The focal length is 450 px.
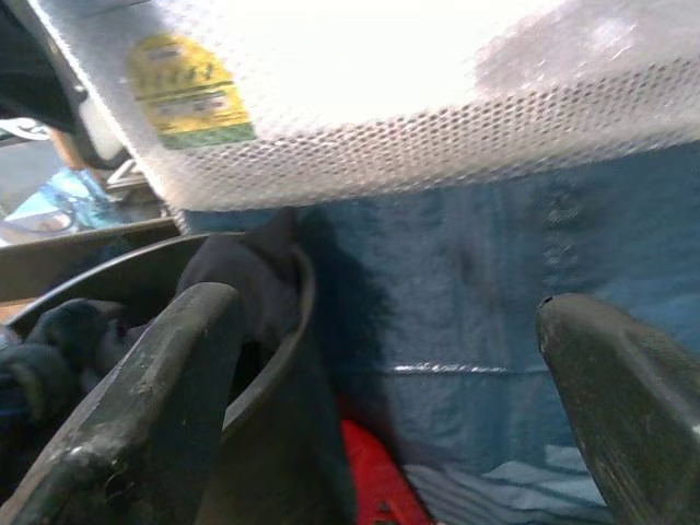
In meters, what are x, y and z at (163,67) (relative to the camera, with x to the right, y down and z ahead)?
(-0.128, -0.130, 0.295)

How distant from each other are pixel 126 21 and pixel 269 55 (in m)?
0.092

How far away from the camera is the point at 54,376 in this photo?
28.3cm

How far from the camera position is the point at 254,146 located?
1.080 ft

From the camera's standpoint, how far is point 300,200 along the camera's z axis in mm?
361

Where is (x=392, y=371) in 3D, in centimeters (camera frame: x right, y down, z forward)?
(3.8, 11.3, 45.1)

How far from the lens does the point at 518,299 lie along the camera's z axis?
0.392m

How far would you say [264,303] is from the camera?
26.9cm

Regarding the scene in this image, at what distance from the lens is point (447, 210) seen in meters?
0.355

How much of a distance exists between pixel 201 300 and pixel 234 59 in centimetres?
24.9

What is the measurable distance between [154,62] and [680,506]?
33.7 cm

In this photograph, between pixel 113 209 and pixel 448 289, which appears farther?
pixel 113 209

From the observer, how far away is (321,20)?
0.265m

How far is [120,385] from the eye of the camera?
6.2cm

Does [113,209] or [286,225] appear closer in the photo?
[286,225]

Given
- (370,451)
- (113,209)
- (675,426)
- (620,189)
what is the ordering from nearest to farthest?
1. (675,426)
2. (620,189)
3. (370,451)
4. (113,209)

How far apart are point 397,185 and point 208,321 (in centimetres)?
27.9

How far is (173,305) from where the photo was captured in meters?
0.084

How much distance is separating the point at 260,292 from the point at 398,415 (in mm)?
273

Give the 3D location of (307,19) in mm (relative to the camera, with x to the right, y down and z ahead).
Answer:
(-28, -146, 266)

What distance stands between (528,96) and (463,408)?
311 millimetres

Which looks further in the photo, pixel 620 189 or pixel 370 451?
pixel 370 451

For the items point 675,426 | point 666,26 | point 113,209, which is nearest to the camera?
point 675,426
